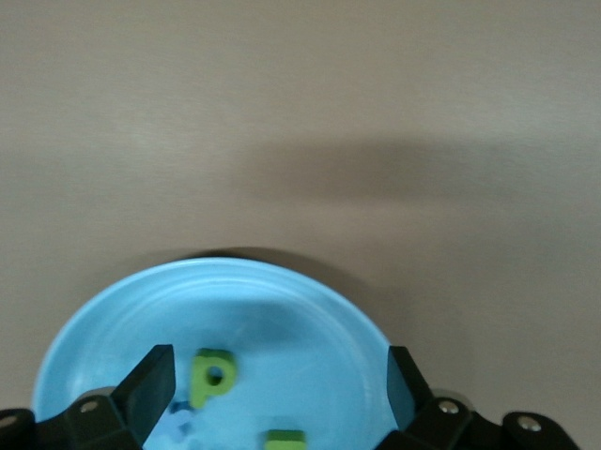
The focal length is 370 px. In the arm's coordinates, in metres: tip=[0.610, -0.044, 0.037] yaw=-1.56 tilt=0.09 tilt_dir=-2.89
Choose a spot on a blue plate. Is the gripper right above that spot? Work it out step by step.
Blue plate: at (311, 310)
Where the gripper would land: (283, 328)
Gap right in the picture ~ 0.015 m
Gap up in the picture ~ 0.012 m
Picture right, in the arm's axes = (cos(yaw), sin(yaw)) = (cos(-1.56), sin(-1.56)) = (0.011, -1.000)
Picture up, in the arm's axes = (-sin(yaw), cos(yaw)) = (1.000, 0.011)
Move = gap right * picture right + gap up * picture up = 0.015 * (0.011, -1.000) + 0.012 * (1.000, 0.011) = (0.012, -0.015) m
New position = tip + move = (0.610, -0.044) + (0.012, -0.015) = (0.622, -0.059) m
Length of the move = sqrt(0.012**2 + (-0.015)**2) = 0.019 m
Lined up (within 0.02 m)? 0.019 < 0.02, so yes
